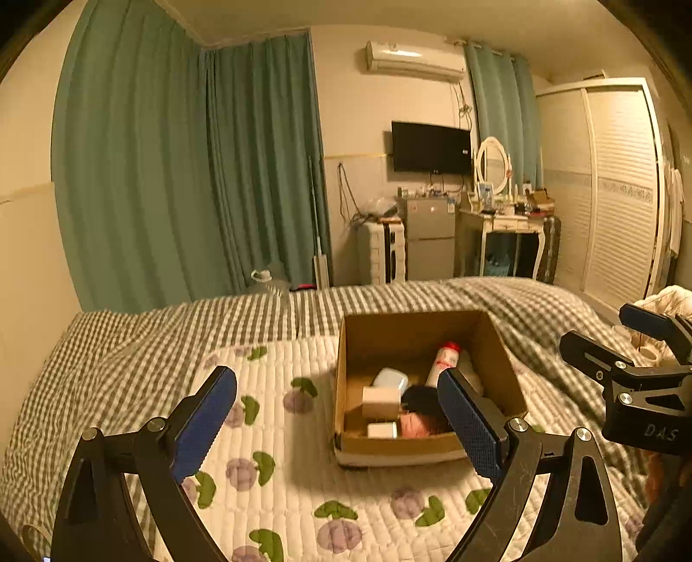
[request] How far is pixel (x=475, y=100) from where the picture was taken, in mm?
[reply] 1767 millimeters
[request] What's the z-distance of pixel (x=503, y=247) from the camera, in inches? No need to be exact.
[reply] 86 inches
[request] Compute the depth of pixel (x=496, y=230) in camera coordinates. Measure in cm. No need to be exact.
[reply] 178 centimeters
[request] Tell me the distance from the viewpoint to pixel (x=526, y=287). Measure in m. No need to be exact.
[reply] 0.53 meters
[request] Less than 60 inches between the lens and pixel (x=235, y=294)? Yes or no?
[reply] no
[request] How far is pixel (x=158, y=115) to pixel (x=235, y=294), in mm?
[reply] 1656 millimeters
